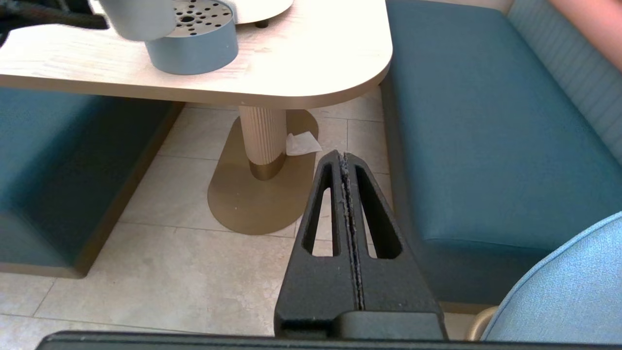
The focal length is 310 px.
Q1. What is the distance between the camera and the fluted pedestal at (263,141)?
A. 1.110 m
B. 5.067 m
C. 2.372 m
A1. A

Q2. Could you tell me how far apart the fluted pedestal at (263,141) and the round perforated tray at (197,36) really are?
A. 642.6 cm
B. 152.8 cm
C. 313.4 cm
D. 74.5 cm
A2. D

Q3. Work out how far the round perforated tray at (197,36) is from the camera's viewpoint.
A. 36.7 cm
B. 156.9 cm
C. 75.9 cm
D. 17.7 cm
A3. A

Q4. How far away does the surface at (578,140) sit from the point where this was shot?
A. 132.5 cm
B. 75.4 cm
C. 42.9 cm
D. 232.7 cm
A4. B

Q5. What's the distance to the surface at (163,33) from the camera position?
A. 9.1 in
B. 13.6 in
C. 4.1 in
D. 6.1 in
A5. B

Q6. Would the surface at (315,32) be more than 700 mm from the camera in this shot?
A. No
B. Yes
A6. A

